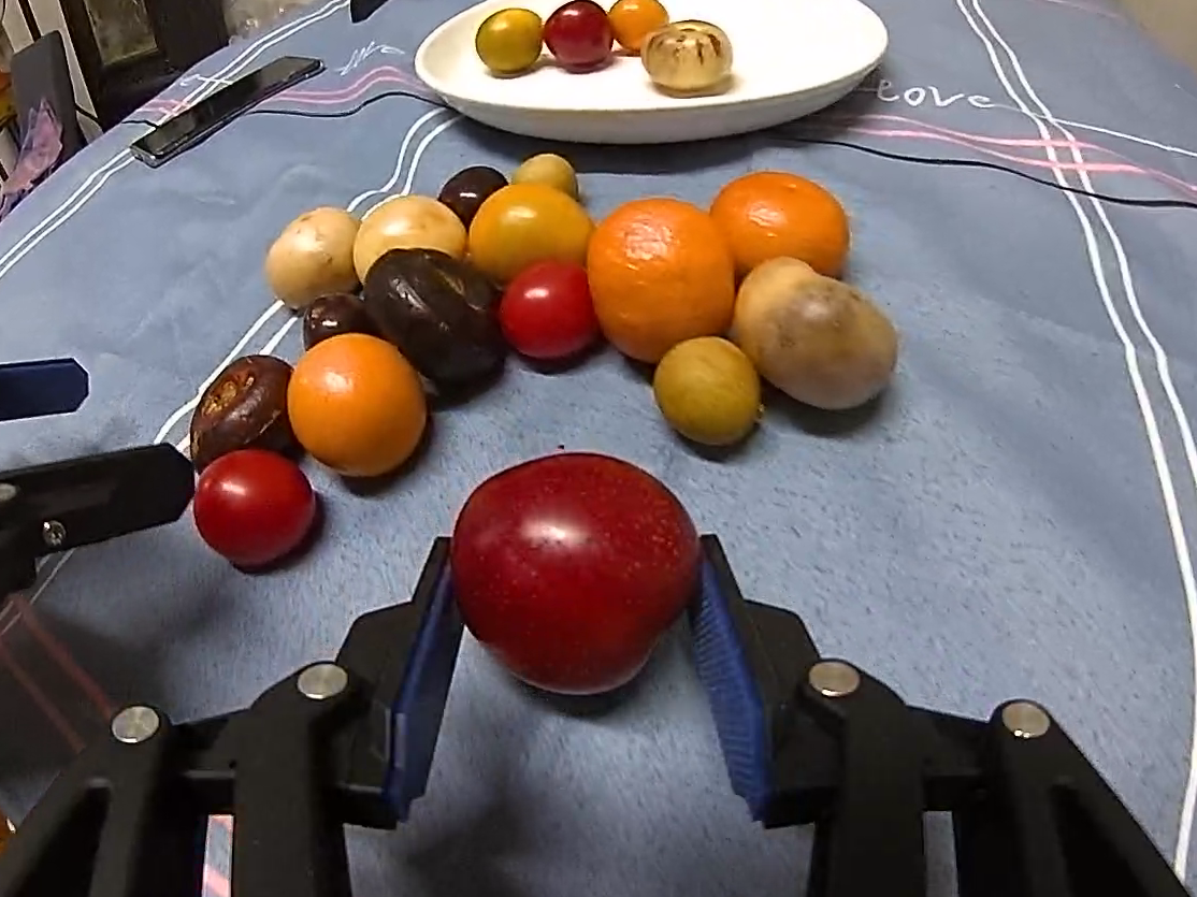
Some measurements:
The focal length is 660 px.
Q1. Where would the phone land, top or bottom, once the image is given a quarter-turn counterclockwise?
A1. bottom

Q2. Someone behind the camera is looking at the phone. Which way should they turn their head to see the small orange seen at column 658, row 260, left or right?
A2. right

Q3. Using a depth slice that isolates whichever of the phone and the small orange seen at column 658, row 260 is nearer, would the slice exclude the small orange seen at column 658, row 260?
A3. no

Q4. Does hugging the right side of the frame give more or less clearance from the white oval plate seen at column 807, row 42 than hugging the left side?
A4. less

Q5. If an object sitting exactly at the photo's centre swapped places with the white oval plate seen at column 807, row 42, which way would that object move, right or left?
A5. right

